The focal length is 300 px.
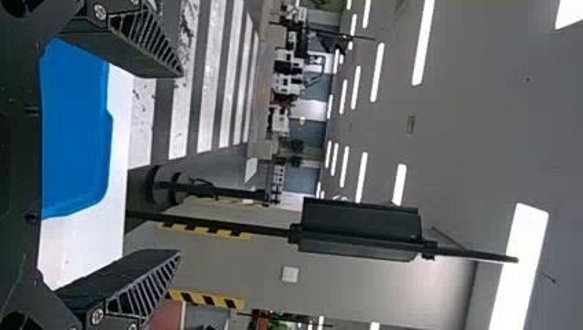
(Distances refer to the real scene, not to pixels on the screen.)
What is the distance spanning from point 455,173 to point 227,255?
91.29 inches

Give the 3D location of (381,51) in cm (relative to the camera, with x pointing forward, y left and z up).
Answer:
(645.2, -195.3, 245.0)

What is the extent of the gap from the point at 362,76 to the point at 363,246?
683.1cm

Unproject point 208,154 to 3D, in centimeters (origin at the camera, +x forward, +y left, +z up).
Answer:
(376.5, 105.5, 11.7)

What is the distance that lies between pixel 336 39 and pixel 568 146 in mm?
5913

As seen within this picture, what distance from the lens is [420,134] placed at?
395.1 centimetres

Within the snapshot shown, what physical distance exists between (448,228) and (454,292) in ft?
2.134

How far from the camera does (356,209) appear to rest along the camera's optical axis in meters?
1.777

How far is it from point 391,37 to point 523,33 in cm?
389.0

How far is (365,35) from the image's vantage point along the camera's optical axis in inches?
319.12

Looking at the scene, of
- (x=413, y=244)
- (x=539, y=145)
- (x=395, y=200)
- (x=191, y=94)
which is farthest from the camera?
(x=395, y=200)

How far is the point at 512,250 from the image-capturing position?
2.062 metres

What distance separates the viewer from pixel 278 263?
248.5 centimetres

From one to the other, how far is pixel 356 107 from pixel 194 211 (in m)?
6.292

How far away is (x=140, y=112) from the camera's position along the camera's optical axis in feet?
6.650

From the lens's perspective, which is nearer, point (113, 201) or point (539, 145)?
point (113, 201)

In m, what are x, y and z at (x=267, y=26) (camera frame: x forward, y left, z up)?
(6.393, 0.525, 2.961)

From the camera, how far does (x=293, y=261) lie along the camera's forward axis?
8.146 ft

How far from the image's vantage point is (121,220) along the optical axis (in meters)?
0.586

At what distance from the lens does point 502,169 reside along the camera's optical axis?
7.559 ft

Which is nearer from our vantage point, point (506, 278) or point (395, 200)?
point (506, 278)

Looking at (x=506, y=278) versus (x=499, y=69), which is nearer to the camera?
(x=506, y=278)

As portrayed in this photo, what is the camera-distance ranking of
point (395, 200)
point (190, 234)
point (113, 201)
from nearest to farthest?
point (113, 201) < point (190, 234) < point (395, 200)
